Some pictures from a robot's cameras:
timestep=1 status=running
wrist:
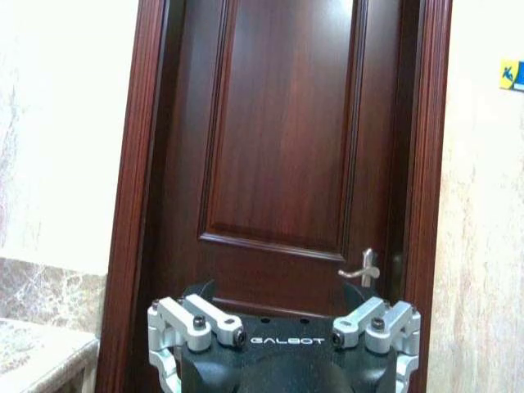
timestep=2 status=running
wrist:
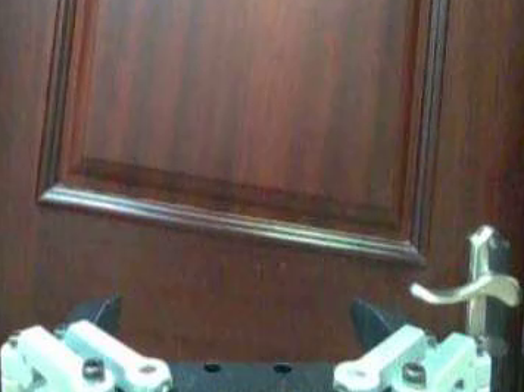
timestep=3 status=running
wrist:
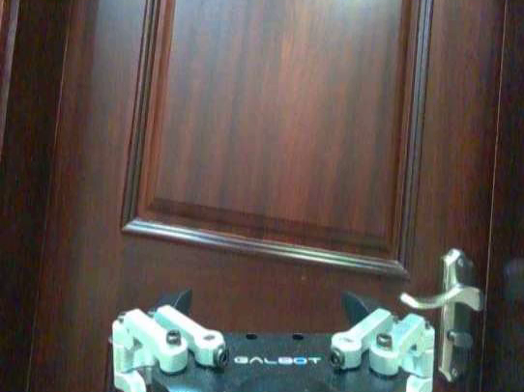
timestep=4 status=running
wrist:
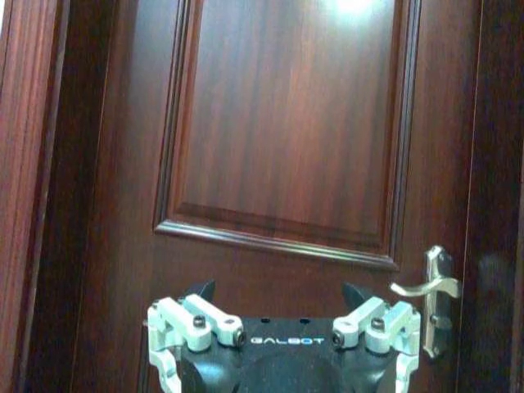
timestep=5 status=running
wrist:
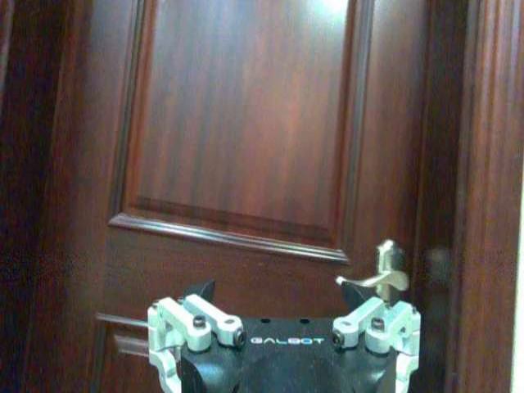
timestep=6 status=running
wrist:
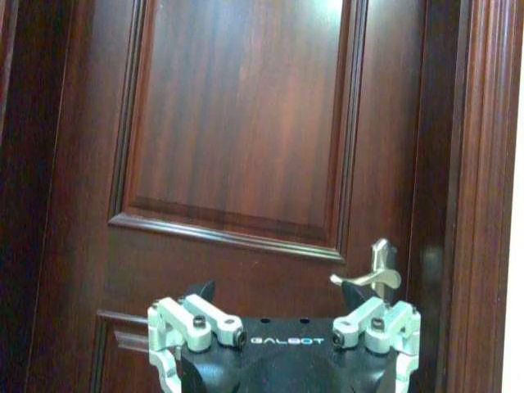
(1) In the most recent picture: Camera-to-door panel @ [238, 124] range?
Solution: 48.5 cm
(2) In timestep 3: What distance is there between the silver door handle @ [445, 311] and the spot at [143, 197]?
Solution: 44.9 cm
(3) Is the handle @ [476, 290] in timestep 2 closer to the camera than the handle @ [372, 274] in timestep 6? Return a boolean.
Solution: false
